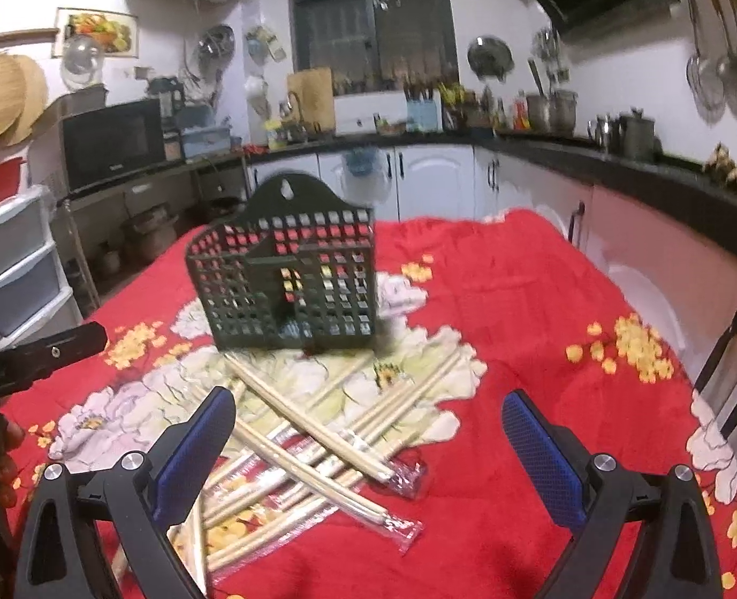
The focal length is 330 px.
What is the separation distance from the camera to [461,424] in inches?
8.39

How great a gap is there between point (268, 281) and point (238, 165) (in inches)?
66.24

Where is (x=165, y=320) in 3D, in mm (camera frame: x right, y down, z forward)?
(-271, 28, 379)

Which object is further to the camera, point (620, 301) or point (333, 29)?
point (333, 29)

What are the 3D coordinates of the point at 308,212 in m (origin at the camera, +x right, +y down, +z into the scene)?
(-0.060, -0.087, 0.316)

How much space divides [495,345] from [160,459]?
10.78 inches

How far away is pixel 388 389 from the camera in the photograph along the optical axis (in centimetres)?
25.1

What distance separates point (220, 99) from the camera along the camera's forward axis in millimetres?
1699

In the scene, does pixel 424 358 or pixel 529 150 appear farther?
pixel 529 150

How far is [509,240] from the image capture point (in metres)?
0.493

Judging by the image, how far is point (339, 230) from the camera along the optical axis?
32.2 cm

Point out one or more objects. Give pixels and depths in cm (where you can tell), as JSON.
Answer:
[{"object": "holder", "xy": [287, 286]}, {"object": "chopsticks", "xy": [319, 437], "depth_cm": 20.9}]

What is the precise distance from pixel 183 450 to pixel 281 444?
156 mm

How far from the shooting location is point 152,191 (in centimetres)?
139.1

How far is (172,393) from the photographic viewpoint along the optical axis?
25.7cm

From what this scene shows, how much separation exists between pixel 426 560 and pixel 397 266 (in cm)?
36.6

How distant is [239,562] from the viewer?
130 mm

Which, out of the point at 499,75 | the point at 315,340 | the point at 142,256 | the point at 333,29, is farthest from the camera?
the point at 333,29
